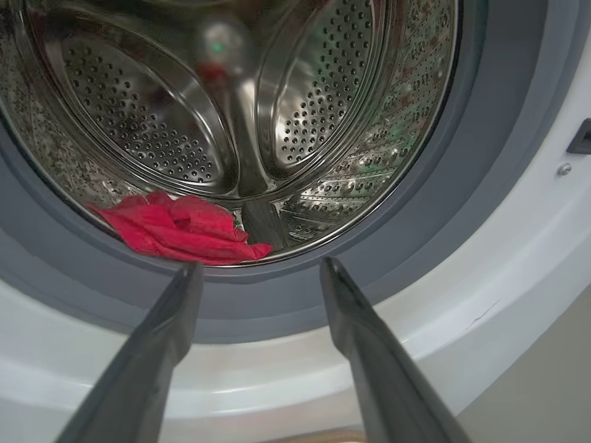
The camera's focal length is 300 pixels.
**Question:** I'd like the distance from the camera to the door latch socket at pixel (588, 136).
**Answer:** 180 millimeters.

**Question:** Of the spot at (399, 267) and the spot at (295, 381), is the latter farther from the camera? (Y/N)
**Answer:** Y.

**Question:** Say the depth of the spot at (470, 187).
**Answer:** 191 millimeters.

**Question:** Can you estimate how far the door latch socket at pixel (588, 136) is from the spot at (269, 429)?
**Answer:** 337 millimeters.

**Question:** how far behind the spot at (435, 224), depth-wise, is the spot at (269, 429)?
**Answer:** 83 millimeters.

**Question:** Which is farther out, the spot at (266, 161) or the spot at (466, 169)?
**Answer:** The spot at (266, 161).

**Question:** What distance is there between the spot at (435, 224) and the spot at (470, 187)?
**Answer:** 32 millimeters.

